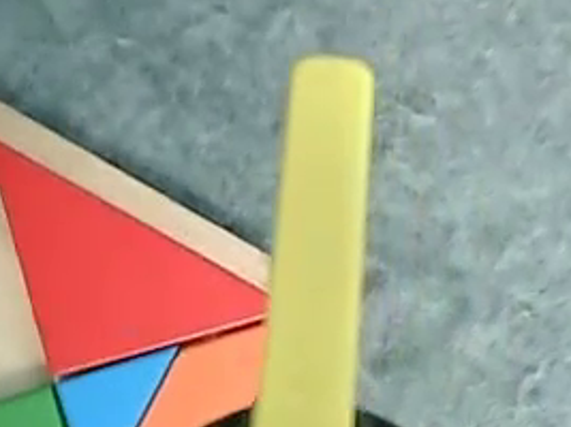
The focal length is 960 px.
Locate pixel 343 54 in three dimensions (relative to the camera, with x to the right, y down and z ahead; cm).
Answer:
(1.7, -4.8, 29.0)

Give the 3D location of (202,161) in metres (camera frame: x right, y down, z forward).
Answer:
(-0.024, -0.015, 0.286)

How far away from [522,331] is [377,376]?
0.047m

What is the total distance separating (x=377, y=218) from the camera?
0.287m

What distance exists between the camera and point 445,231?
0.288 meters

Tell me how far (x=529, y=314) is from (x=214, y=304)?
0.313 ft

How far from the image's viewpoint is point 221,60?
0.288m

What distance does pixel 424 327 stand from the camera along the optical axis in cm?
28.6

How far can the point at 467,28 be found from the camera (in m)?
0.292

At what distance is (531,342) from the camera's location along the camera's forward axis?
11.32 inches

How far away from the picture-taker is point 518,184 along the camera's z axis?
29.0 cm

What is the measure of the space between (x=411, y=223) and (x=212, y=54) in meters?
0.077

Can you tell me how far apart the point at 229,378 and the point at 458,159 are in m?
0.095

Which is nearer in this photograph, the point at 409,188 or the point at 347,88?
the point at 347,88

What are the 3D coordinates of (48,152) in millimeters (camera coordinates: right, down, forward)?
(-65, -17, 275)

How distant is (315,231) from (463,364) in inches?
7.32

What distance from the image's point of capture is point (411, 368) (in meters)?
0.285

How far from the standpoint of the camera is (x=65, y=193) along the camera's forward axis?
27.4cm

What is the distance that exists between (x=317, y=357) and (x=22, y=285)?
0.619 feet

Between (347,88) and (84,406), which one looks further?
(84,406)
